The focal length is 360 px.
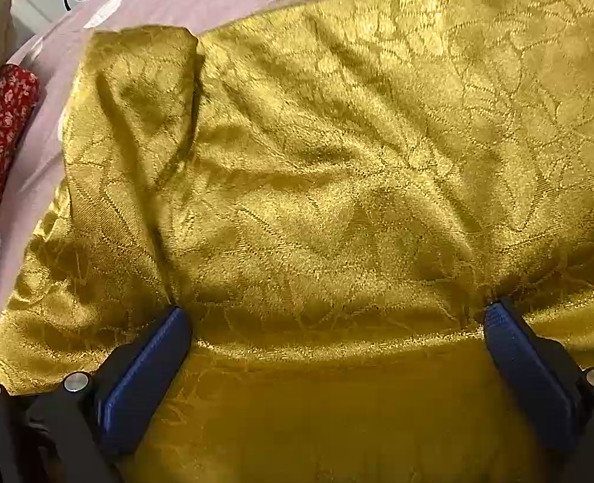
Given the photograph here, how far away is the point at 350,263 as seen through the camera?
0.356ft

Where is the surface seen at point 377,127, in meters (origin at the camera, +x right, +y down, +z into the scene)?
(0.025, -0.036, 0.109)

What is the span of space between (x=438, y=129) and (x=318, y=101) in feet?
0.136

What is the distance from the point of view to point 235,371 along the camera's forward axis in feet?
0.372

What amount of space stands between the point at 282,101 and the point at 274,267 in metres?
0.057

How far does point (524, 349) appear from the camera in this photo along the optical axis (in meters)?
0.077

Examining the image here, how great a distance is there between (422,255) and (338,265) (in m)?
0.026

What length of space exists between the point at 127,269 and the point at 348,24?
12.0cm

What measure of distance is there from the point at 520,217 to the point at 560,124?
0.033 meters

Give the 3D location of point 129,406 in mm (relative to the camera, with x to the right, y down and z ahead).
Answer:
(-42, 41, 76)

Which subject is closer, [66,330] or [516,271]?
[516,271]

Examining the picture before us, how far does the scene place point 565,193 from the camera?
8.7 cm

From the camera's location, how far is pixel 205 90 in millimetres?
132

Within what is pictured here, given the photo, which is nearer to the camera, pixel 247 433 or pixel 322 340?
pixel 247 433

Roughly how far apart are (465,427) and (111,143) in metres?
0.148

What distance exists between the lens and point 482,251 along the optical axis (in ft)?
0.323

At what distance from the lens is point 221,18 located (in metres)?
0.220

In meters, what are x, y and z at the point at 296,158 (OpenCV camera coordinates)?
(0.000, -0.027, 0.116)

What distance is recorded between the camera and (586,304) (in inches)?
3.37

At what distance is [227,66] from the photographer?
128mm

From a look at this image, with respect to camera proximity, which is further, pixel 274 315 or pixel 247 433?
pixel 274 315
